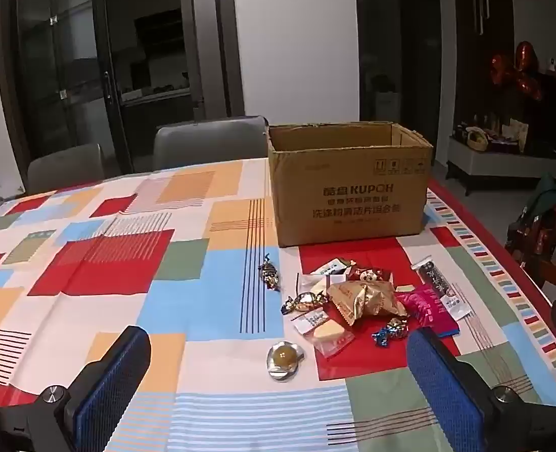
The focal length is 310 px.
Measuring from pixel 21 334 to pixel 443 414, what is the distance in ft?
1.646

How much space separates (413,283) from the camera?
0.378m

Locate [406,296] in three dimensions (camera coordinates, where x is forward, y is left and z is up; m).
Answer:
(0.322, -0.144, -0.078)

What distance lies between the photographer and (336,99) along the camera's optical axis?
4.887ft

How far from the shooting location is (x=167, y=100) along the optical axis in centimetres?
321.0

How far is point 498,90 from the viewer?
2.023 m

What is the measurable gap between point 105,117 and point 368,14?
3381mm

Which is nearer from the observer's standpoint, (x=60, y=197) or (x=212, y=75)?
(x=60, y=197)

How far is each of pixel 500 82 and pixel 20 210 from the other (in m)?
3.153

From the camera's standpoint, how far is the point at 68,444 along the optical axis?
0.045 meters

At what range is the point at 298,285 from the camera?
38.3 centimetres

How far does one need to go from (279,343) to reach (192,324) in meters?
0.109

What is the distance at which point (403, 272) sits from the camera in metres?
0.398

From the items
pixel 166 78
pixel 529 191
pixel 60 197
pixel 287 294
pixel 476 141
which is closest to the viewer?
pixel 287 294

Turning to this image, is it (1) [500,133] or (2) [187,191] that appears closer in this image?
(2) [187,191]

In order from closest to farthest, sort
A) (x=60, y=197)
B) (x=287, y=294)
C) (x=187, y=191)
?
(x=287, y=294)
(x=187, y=191)
(x=60, y=197)

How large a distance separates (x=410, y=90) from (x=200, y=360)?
11.905 feet

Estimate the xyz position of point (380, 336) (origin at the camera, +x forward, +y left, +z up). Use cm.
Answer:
(29.7, -10.7, -11.4)

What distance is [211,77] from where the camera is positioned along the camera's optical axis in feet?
5.050

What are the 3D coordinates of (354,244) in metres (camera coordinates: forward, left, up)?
(0.462, -0.116, -0.028)

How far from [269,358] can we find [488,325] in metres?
0.261

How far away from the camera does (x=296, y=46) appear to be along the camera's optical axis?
1.342 m

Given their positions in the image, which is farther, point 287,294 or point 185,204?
point 185,204
